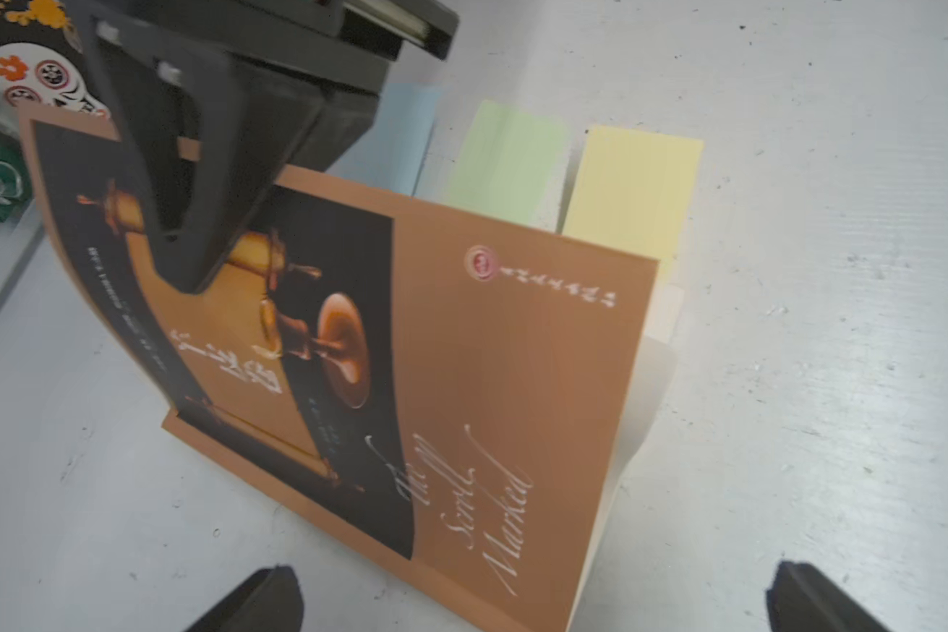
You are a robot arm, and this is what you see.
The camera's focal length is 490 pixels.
In 3D, how far are the fingertips from the book near (x=440, y=366)? Answer in centimeters. 4.4 centimetres
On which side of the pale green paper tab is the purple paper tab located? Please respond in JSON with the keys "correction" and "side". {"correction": "No purple tab is visible; the tab immediately beyond the green one is yellow.", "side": "right"}
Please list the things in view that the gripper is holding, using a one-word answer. Book
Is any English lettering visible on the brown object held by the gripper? Yes, English lettering is visible on it.
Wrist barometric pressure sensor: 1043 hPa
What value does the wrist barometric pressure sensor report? The wrist barometric pressure sensor reports 1043 hPa.
